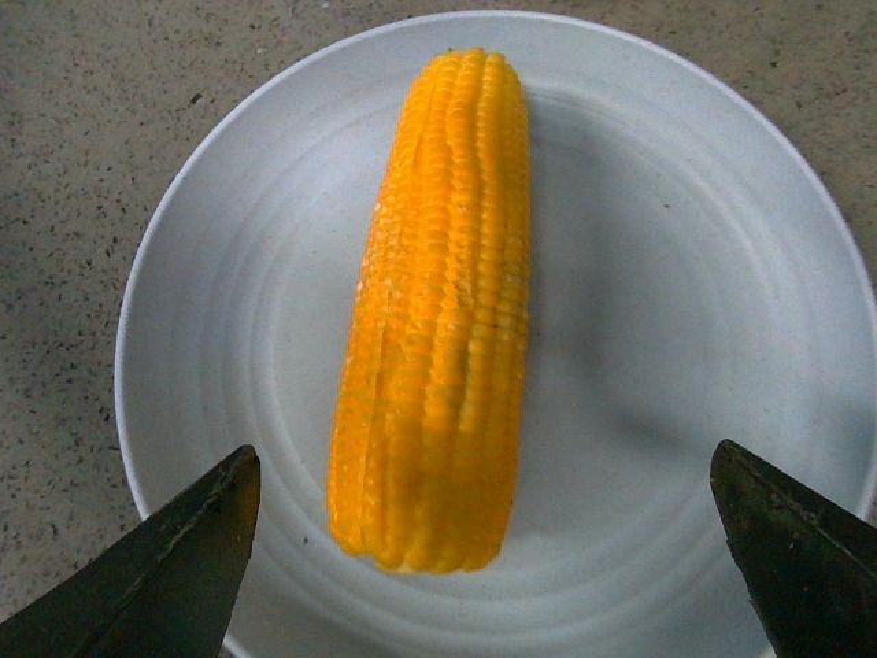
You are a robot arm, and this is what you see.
I want to know the distance between the gripper fingertips and the corn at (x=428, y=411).
0.034 m.

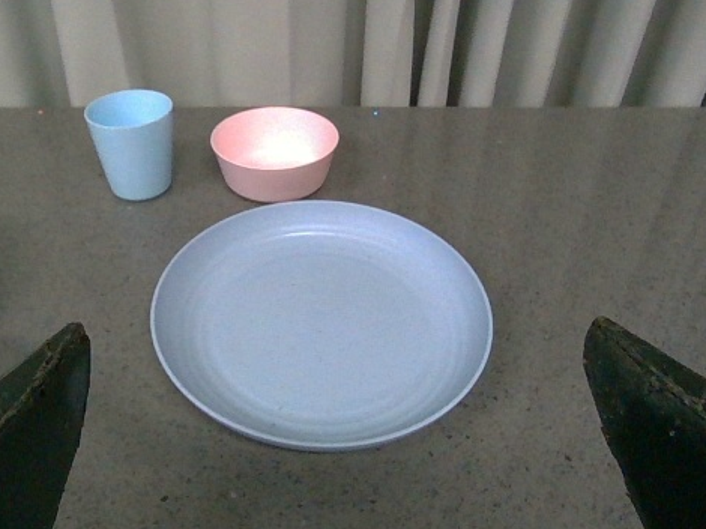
I want to know the distance between the gripper fingertips and the plate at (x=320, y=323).
0.322 m.

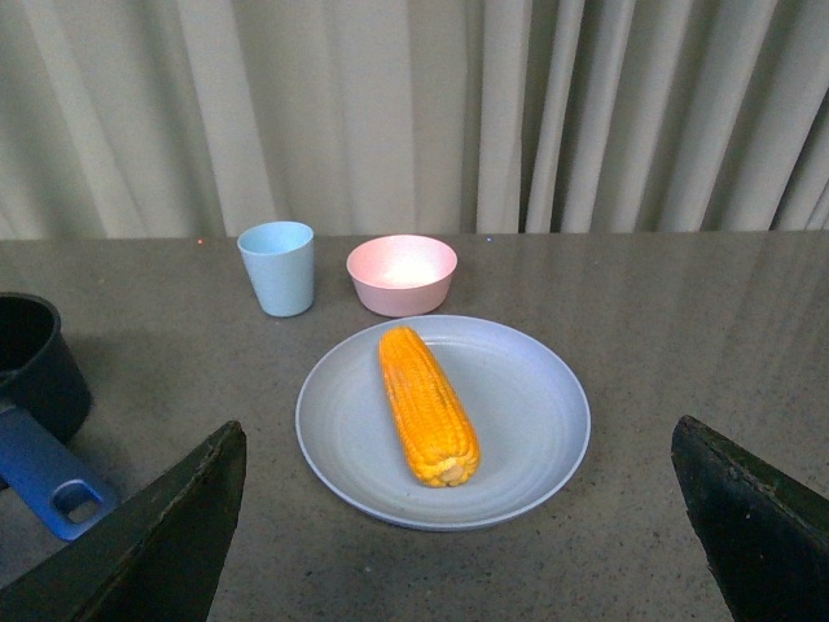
I want to know the distance between the gripper fingertips and the corn.
0.257 m.

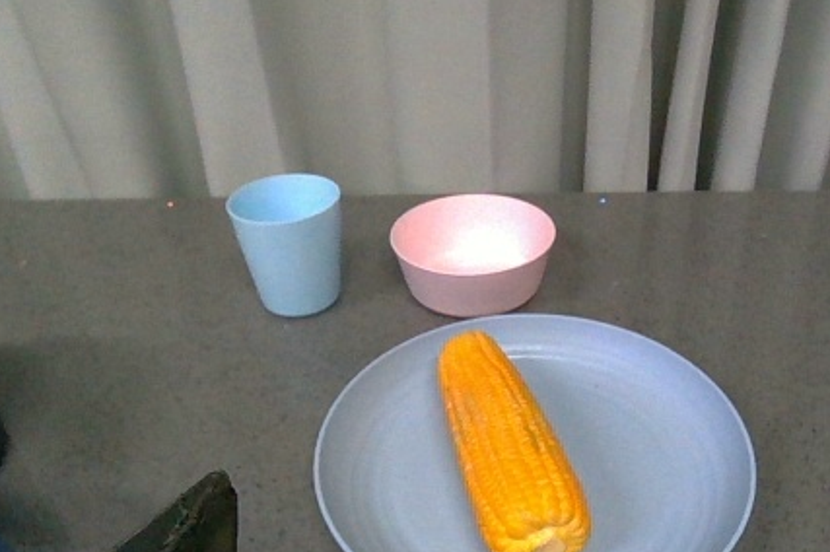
I want to know the distance between the gripper fingertips and the plate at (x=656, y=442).
0.350 m.

